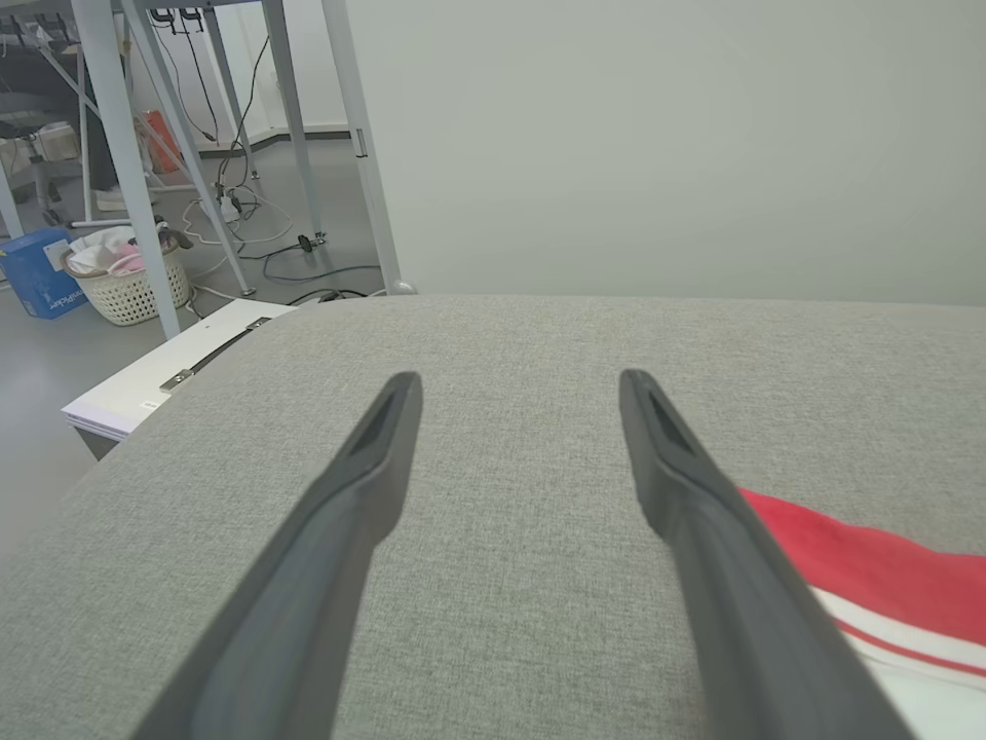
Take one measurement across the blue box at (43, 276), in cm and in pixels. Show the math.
True span ≈ 22.9 cm
Edges: (26, 234), (58, 314)
Apparent span = √((58 - 26)² + (314 - 234)²) = 86 px
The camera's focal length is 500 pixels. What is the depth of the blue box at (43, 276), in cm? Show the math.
Depth = focal length × true span / apparent span = 500 × 22.9 / 86 = 133.1 cm
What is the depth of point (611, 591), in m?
0.206
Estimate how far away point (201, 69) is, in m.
2.244
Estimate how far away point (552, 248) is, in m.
0.663
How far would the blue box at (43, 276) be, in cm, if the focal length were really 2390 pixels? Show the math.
Depth = focal length × true span / apparent span = 2390 × 22.9 / 86 = 636.4 cm
